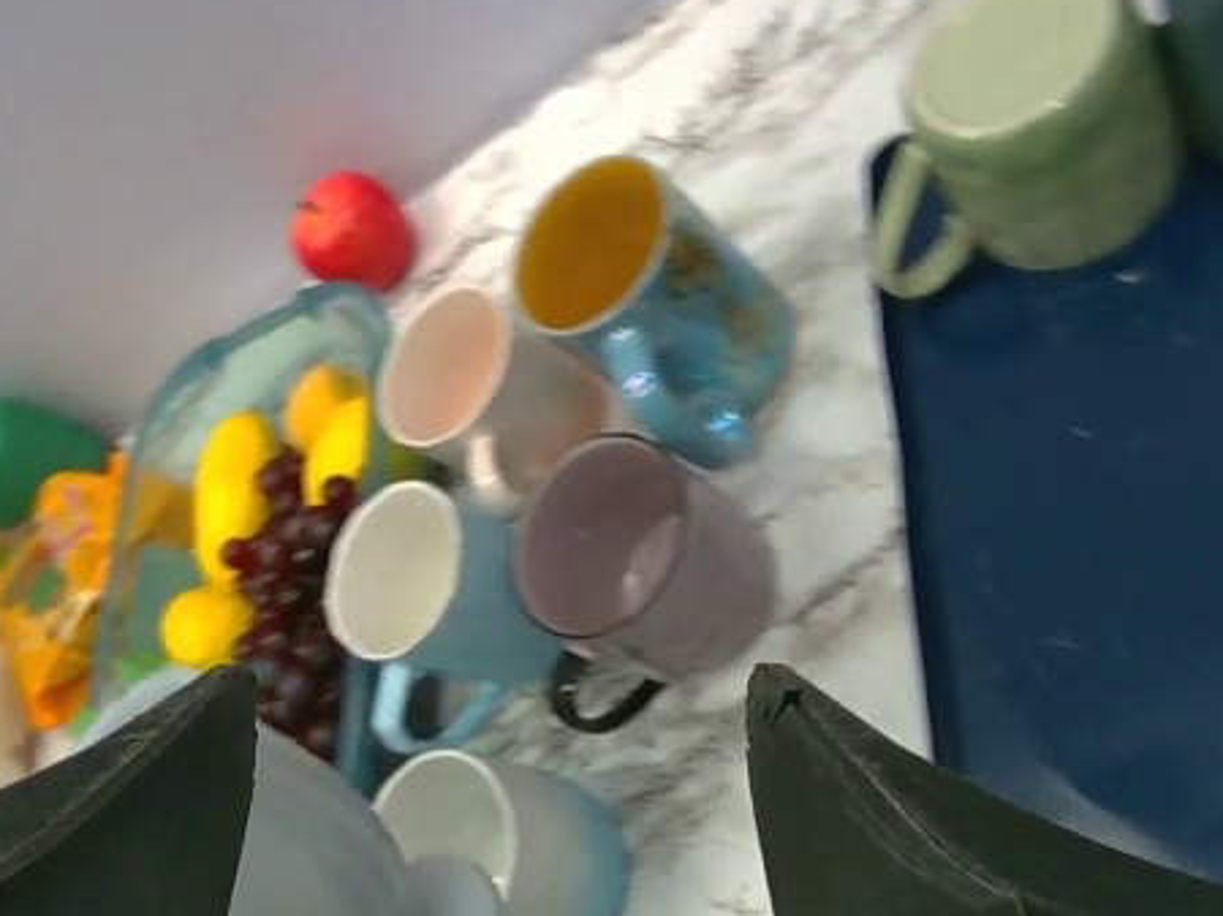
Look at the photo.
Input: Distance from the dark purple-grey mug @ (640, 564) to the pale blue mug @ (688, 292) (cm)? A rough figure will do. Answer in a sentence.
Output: The pale blue mug @ (688, 292) and the dark purple-grey mug @ (640, 564) sit about 14 cm from each other.
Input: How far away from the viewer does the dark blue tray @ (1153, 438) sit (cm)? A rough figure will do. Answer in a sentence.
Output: The dark blue tray @ (1153, 438) appears at a camera distance of 40 cm.
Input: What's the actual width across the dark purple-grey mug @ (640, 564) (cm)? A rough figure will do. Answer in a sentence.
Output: The width of the dark purple-grey mug @ (640, 564) is 11 cm.
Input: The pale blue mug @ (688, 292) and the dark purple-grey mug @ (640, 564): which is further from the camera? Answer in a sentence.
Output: Between the pale blue mug @ (688, 292) and the dark purple-grey mug @ (640, 564), the one lying at greater depth is the dark purple-grey mug.
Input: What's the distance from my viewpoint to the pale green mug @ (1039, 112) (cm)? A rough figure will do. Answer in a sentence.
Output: In camera coordinates, the pale green mug @ (1039, 112) has a depth of 37 cm.
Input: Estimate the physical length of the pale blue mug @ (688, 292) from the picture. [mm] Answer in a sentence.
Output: Lengthwise, the pale blue mug @ (688, 292) comes in at around 136 mm.
